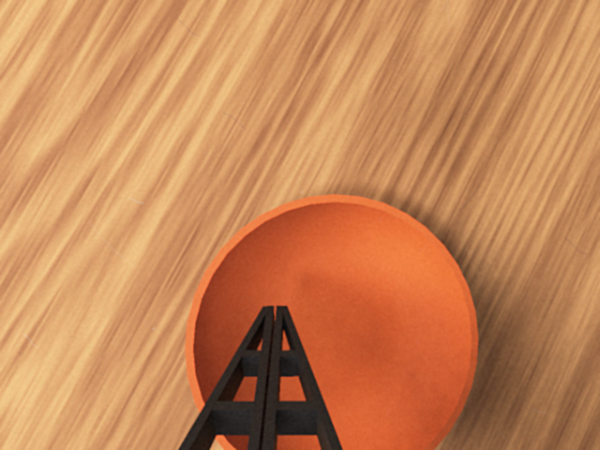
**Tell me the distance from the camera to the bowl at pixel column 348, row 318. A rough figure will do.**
Estimated at 17 centimetres.

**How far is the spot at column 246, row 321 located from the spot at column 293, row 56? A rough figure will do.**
About 13 centimetres apart.

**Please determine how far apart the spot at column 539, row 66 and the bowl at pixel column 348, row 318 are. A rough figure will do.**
Roughly 16 centimetres in a straight line.

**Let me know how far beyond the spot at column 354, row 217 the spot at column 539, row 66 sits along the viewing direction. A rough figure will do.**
About 3 centimetres further away.

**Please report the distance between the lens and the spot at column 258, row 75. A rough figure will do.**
About 18 centimetres.

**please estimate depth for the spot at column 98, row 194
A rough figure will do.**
The depth is 17 centimetres.

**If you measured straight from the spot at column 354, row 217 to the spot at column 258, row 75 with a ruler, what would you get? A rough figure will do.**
Best guess: 8 centimetres.

